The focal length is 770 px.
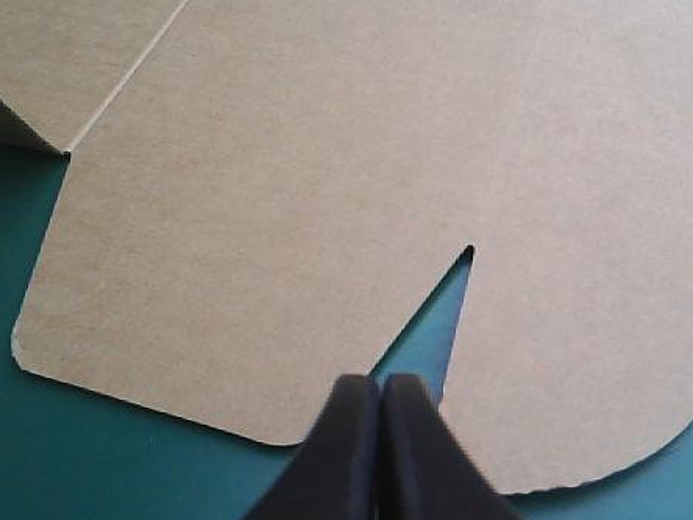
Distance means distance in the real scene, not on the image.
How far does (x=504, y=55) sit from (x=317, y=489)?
308mm

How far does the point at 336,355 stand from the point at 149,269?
0.259ft

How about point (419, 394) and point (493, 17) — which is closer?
point (419, 394)

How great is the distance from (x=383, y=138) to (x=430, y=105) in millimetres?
29

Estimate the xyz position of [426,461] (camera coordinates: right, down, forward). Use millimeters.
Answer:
(10, 24, 92)

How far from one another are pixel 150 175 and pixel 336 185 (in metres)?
0.076

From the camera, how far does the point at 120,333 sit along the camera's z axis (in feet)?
0.906

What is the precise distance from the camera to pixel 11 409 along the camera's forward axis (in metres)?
0.266

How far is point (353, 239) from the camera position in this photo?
0.297 metres

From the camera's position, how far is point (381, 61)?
35.5cm

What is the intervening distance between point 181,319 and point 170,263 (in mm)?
25

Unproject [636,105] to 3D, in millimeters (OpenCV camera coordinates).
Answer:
(130, -69, 341)

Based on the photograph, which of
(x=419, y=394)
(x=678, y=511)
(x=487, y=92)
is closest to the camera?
(x=419, y=394)

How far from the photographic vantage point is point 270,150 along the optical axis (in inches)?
12.71

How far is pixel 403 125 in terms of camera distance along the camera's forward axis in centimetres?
33.1

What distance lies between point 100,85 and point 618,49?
241 mm

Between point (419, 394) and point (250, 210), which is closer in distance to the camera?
point (419, 394)

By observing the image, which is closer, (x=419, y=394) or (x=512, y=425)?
(x=419, y=394)

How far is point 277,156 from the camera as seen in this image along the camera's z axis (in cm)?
32.1

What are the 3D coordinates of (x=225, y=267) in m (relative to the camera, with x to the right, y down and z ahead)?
(-0.045, 0.003, 0.291)

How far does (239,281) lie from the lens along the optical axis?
28.7 cm

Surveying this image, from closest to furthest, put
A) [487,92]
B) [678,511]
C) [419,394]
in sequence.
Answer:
[419,394], [678,511], [487,92]

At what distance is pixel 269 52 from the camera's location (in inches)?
14.13
